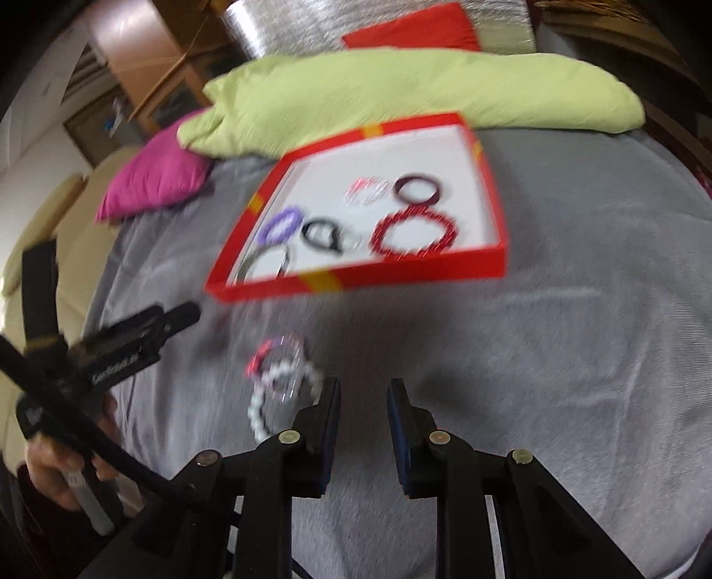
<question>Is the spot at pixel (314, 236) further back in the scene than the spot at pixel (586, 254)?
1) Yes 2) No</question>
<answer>1)</answer>
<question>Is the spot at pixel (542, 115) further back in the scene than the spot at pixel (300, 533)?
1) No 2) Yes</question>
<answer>2)</answer>
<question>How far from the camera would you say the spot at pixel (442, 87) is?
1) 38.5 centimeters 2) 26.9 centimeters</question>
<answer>2)</answer>
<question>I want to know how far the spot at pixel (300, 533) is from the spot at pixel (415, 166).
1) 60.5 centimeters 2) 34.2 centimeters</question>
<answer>2)</answer>
